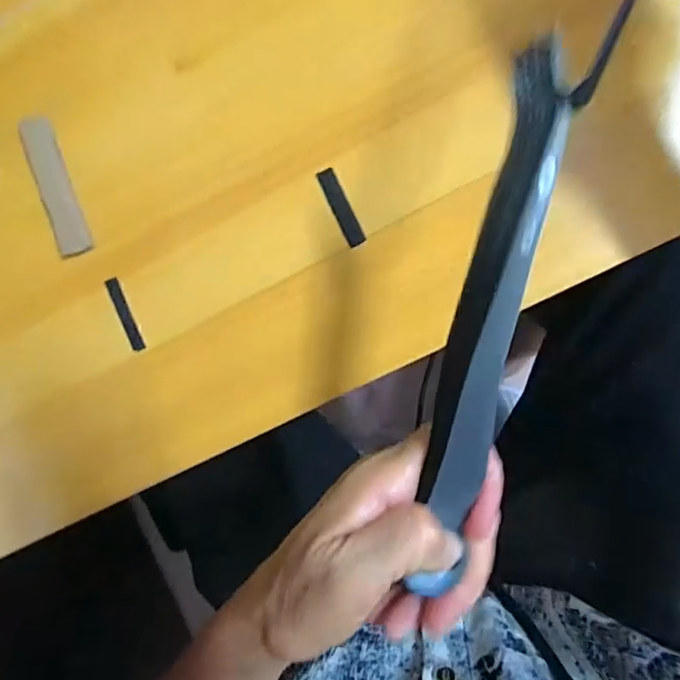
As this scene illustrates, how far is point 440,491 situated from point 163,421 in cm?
19.9

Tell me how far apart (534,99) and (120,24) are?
0.892 ft

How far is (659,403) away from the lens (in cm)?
41.0

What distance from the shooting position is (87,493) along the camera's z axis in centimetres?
35.2

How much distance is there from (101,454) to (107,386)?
1.76 inches

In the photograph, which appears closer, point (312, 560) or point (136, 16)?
point (312, 560)

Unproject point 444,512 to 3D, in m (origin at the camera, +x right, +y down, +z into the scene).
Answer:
(0.040, 0.065, 0.207)

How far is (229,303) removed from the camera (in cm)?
32.9

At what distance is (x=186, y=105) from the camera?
0.328m

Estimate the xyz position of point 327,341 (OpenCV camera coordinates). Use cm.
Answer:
(-0.8, 0.1, 32.1)

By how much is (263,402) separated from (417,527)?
154 mm

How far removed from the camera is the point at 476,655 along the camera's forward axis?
278mm

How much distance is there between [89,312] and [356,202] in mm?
177

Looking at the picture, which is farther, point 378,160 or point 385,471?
point 378,160

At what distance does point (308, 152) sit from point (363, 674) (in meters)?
0.290

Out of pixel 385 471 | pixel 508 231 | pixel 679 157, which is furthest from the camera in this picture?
pixel 679 157

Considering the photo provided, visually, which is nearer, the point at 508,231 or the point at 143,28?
the point at 508,231

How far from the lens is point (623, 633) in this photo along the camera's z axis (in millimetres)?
254

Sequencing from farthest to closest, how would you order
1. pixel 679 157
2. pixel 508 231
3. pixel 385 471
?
pixel 679 157 → pixel 385 471 → pixel 508 231

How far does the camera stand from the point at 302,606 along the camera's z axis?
199 millimetres

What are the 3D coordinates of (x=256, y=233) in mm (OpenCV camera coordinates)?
(-49, -63, 325)

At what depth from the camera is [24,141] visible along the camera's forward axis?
33.8cm

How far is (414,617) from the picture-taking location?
0.731ft
